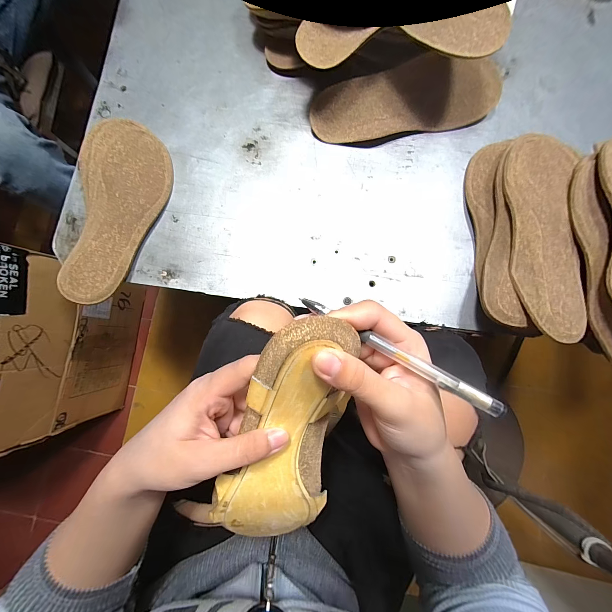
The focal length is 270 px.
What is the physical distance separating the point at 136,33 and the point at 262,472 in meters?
0.632

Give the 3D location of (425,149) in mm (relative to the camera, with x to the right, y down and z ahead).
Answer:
(173, -227, 385)

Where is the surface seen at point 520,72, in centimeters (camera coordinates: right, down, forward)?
(31.9, -34.7, 39.6)

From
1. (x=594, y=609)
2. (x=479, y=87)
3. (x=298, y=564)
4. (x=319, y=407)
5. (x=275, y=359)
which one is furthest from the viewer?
(x=594, y=609)

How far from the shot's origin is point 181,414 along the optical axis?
0.177 m

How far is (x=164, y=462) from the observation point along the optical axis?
16.9 cm

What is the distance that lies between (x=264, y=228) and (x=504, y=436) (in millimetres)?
904

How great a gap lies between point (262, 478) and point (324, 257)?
265 millimetres

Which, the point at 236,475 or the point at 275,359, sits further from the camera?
the point at 236,475

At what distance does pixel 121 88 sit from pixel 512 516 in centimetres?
136.8

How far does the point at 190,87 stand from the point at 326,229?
0.992 ft

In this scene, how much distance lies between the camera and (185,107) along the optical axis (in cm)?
39.8

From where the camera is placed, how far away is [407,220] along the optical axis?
1.227ft

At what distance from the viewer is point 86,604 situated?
0.709ft

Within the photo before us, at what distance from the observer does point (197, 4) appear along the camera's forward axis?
0.417 meters

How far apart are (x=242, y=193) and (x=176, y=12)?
321 mm

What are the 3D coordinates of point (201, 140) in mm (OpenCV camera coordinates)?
(-153, -243, 390)

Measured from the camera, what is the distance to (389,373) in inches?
6.75

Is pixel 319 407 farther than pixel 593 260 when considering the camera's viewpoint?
No

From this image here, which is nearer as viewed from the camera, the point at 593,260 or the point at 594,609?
the point at 593,260

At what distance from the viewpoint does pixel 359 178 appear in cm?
37.9

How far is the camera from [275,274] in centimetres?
36.7

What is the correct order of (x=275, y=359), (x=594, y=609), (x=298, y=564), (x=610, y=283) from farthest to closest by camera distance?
(x=594, y=609)
(x=298, y=564)
(x=610, y=283)
(x=275, y=359)
